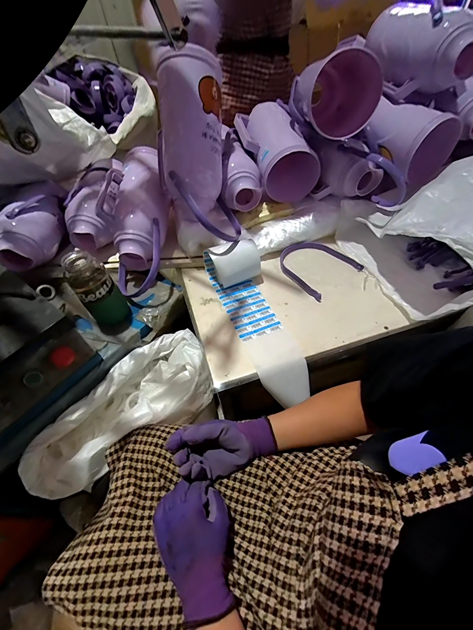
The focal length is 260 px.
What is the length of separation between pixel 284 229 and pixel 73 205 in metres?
0.592

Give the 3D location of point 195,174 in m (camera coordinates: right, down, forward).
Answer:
(-0.101, -0.347, 0.649)

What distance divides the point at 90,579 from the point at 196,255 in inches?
25.80

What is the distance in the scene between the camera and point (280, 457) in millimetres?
469

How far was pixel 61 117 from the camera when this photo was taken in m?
1.015

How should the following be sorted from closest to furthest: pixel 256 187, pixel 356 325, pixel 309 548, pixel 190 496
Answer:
pixel 309 548 → pixel 190 496 → pixel 356 325 → pixel 256 187

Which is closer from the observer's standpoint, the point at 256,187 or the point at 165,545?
the point at 165,545

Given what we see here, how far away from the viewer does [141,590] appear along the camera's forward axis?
33.5 centimetres

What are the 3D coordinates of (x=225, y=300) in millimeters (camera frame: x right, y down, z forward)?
(-28, -39, 684)

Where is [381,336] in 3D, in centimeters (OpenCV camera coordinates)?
(33.9, 5.0, 61.4)

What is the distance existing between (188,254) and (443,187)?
72.3 cm

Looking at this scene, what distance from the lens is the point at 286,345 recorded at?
59.0cm

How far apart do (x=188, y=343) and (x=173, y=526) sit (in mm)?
379

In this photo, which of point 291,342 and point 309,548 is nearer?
point 309,548

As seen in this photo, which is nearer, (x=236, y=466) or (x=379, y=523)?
(x=379, y=523)

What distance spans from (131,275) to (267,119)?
2.009 ft

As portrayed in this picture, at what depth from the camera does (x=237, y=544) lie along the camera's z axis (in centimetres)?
39.2

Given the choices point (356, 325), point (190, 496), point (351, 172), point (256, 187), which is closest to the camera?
point (190, 496)

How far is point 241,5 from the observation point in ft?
3.378

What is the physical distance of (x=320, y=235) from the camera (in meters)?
0.857

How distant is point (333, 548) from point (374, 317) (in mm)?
502

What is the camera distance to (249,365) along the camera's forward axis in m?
0.564

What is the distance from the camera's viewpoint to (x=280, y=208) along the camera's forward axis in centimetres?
81.0
